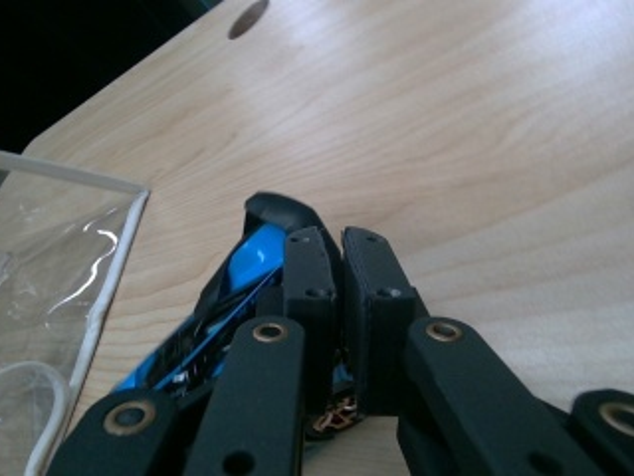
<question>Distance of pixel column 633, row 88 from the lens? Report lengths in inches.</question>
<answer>5.6 in</answer>
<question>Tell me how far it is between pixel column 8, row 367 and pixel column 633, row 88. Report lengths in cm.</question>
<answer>39.5 cm</answer>
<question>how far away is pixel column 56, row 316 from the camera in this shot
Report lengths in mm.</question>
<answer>308 mm</answer>
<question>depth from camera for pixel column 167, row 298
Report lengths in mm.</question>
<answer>236 mm</answer>
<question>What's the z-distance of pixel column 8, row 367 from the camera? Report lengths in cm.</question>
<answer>30.6 cm</answer>
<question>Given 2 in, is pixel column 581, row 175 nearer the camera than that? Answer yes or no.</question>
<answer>No</answer>
